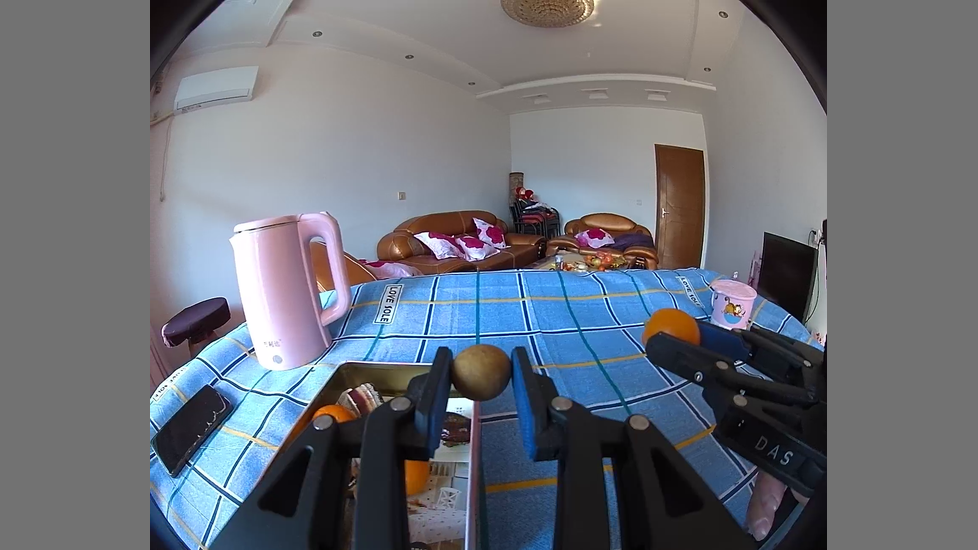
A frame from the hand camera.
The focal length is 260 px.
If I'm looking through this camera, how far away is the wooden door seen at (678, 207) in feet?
10.1
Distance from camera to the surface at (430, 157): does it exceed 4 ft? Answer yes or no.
Yes
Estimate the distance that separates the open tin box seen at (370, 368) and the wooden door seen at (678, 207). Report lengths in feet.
14.9
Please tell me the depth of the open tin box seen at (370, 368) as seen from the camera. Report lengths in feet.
0.8
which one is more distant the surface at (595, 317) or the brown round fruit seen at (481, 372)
surface at (595, 317)
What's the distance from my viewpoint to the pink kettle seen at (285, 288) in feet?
0.9
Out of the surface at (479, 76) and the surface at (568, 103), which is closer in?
surface at (479, 76)
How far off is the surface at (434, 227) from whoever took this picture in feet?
9.0
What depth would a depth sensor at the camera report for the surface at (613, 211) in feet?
12.0
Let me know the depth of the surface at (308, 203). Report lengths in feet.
5.9
